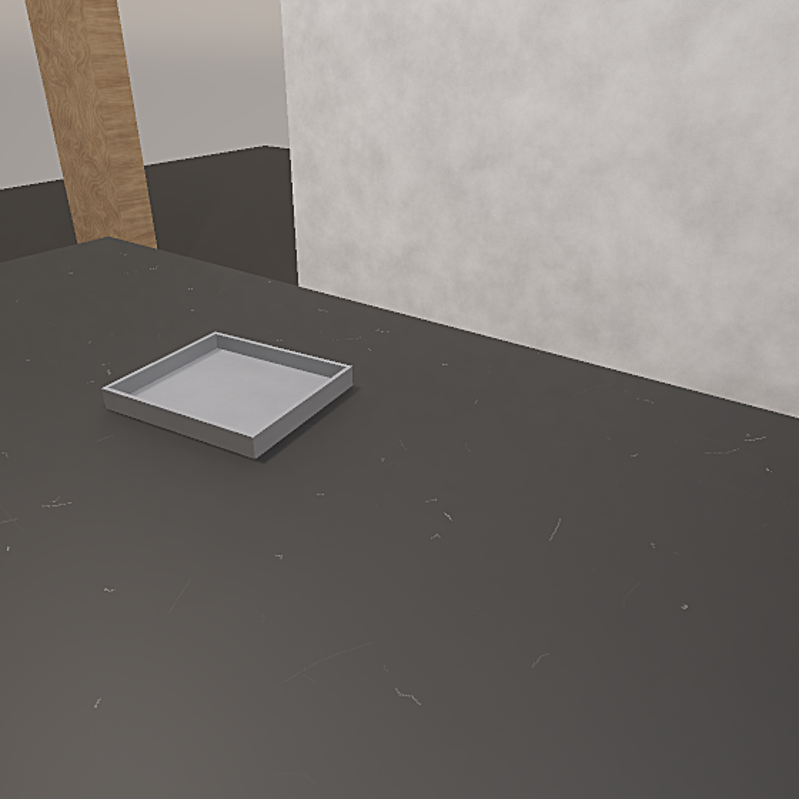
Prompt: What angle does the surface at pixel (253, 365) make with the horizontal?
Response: 1 degree.

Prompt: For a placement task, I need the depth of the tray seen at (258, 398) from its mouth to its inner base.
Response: 0.012 metres.

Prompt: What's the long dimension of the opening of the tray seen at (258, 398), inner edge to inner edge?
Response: 0.114 metres.

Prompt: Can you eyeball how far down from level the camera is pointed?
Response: 28 degrees.

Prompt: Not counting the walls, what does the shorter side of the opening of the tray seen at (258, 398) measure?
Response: 0.098 metres.

